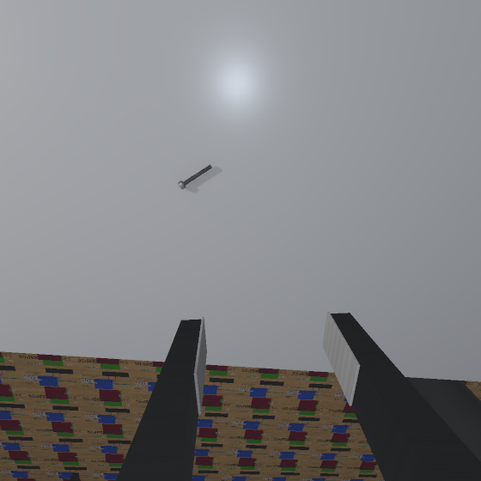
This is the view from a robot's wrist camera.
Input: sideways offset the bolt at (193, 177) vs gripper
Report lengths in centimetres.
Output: Left: 3.4 centimeters
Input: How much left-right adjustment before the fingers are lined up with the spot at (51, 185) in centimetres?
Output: Left: 13.3 centimeters
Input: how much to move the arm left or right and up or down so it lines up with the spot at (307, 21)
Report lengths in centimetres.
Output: Right: 3.6 centimeters, up: 11.9 centimeters
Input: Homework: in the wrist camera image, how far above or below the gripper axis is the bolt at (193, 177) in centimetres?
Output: Up: 3.2 centimeters
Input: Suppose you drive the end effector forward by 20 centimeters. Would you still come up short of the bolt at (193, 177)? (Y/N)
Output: N
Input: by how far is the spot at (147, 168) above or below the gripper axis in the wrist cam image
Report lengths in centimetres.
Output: Up: 3.7 centimeters
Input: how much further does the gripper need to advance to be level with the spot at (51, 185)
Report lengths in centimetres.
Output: 12.0 centimeters
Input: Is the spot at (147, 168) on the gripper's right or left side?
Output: Left
